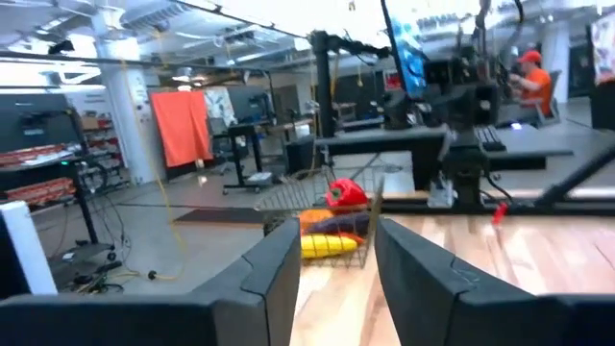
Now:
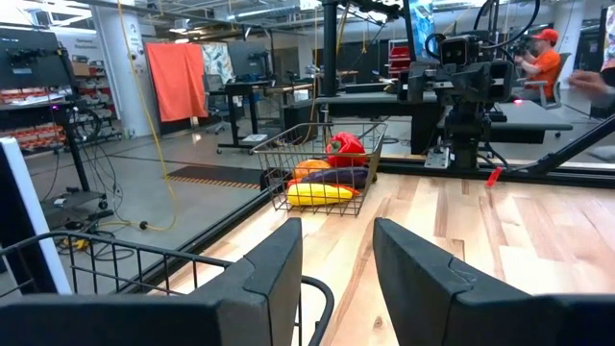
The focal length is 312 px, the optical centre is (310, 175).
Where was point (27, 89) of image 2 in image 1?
[39, 147]
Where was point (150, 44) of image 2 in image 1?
[155, 94]
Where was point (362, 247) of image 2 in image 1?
[371, 302]
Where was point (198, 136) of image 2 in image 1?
[204, 179]
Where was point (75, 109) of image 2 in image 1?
[83, 163]
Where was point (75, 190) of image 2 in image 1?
[84, 243]
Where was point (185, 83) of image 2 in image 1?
[190, 128]
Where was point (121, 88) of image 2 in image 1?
[128, 138]
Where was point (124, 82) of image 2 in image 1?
[131, 132]
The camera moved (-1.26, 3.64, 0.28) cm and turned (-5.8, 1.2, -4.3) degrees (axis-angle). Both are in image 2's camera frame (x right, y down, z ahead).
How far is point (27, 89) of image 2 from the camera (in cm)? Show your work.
Match in image 1: (39, 147)
Lens distortion: small
With the camera's turn undone = (39, 147) rotated by (5.8, -1.2, 4.3) degrees = (26, 93)
Parallax in y = 93 - 89 = 4 px, too small to triangulate
Estimated depth ~ 236.6 cm
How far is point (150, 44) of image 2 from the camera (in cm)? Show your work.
Match in image 1: (155, 94)
Lens distortion: small
With the camera's turn undone = (155, 94) rotated by (5.8, -1.2, 4.3) degrees = (149, 46)
Parallax in y = 46 - 44 = 2 px, too small to triangulate
Estimated depth ~ 511.3 cm
